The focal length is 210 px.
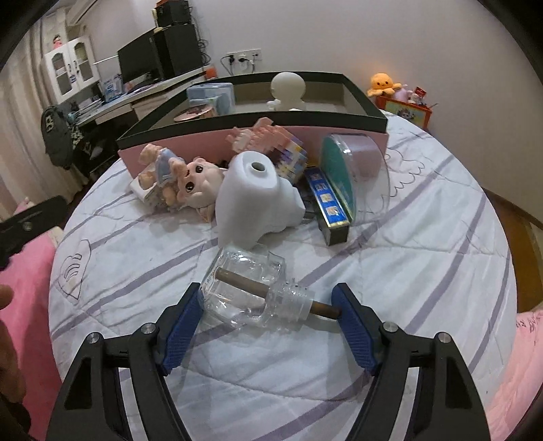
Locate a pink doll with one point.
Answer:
(190,180)

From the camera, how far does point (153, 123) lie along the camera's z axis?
232mm

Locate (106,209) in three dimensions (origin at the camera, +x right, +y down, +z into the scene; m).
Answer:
(-0.184, -0.026, 0.186)

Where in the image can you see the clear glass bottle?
(251, 288)

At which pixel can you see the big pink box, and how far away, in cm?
(305, 134), 15.4 cm

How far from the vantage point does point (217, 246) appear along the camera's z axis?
142mm

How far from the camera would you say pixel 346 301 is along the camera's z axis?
0.09 metres

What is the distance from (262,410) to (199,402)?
0.110ft

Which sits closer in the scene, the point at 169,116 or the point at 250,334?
the point at 250,334

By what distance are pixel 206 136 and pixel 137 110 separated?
4.092 ft

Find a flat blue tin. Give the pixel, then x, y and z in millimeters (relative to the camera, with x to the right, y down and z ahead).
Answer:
(328, 200), at (41, -22, 137)

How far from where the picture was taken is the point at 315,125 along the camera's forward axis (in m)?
0.15

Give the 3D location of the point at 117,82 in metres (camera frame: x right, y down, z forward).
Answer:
(-1.463, -1.459, 1.234)

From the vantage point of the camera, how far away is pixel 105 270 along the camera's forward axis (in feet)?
0.44

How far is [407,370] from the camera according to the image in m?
0.05

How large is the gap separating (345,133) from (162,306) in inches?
6.79

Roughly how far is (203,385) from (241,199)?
10.4 centimetres

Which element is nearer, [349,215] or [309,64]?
[349,215]

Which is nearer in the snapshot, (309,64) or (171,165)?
(171,165)

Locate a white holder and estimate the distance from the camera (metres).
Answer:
[258,200], 0.111 metres

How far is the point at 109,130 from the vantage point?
4.157 feet

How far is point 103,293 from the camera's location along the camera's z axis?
122 millimetres
